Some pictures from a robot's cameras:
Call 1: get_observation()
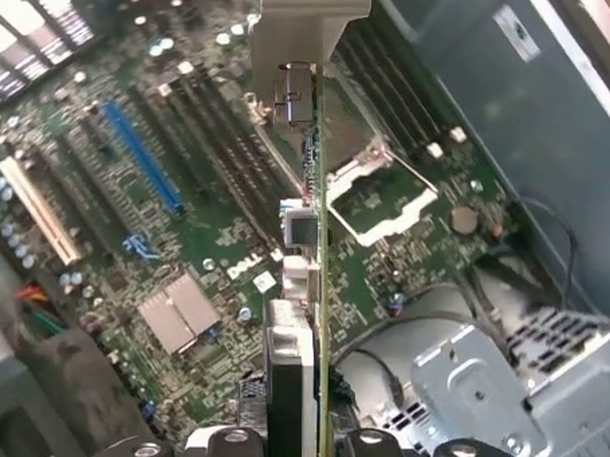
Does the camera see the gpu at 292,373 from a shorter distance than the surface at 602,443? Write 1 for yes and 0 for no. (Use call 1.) 1
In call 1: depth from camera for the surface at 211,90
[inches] around 15.0 in
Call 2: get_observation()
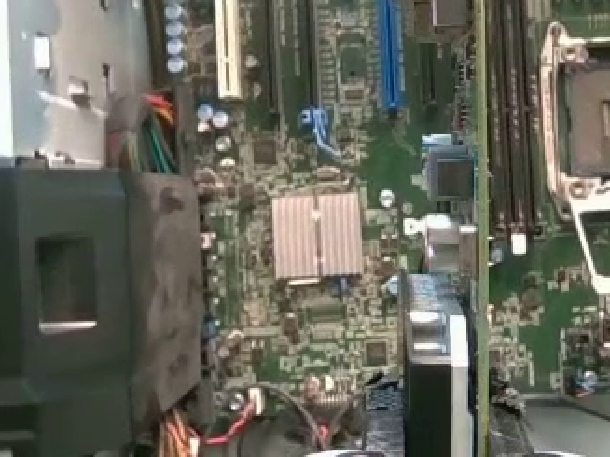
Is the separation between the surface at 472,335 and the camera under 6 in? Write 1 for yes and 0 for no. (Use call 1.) 0
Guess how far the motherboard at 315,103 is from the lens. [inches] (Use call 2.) around 14.9 in
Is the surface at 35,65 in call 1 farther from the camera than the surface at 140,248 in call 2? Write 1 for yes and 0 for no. 1
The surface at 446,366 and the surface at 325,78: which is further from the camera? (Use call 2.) the surface at 325,78
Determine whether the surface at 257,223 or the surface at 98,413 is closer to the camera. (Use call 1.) the surface at 98,413
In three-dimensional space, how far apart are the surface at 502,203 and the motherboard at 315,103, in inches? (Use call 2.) around 4.3 in
